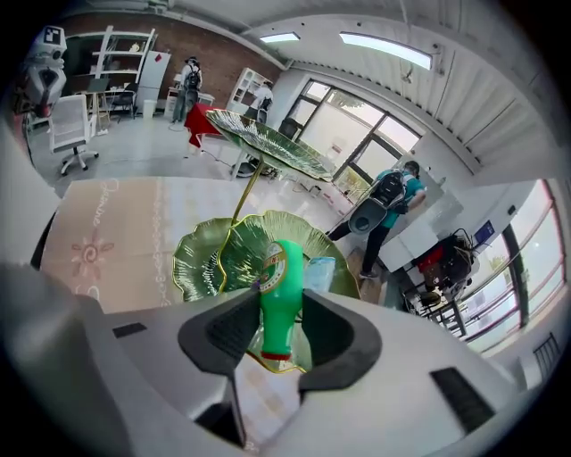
What's the distance from my viewpoint to the spot at pixel (x=177, y=161)?
1.49 m from the camera.
Depth ordering question: the spot at pixel (x=282, y=104) in front of the spot at pixel (x=367, y=212) relative to the camera? Yes or no?
no
Is the spot at pixel (x=172, y=164) nearer than 2.9 m to the camera or not? Yes or no?
yes
